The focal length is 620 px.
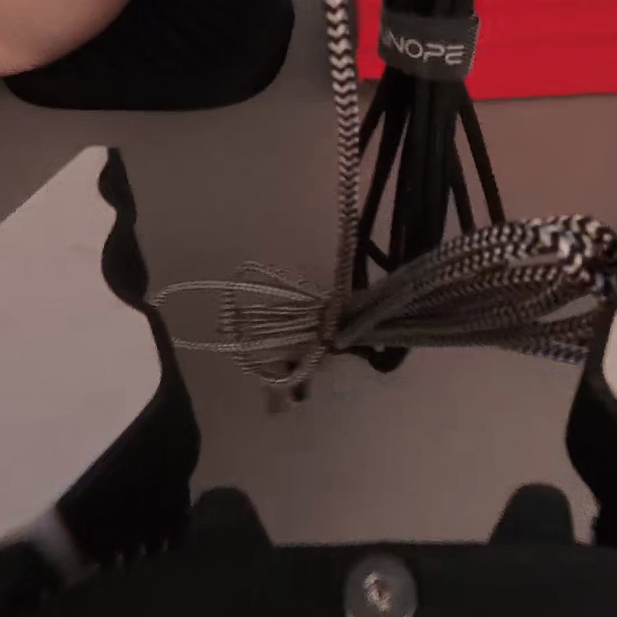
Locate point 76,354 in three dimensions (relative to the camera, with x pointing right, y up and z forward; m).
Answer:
(-0.028, -0.004, 0.084)

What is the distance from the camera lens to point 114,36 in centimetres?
38.8

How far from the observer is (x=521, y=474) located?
26.4 centimetres

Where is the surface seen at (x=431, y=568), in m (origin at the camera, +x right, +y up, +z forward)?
(0.011, -0.021, 0.058)

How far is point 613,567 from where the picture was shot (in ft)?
0.182

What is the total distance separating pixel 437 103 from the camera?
0.118m

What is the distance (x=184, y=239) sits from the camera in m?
0.338

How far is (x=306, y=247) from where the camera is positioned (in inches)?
12.74

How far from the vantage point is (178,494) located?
0.286 feet

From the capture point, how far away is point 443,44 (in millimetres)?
107

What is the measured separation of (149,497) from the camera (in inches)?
3.17
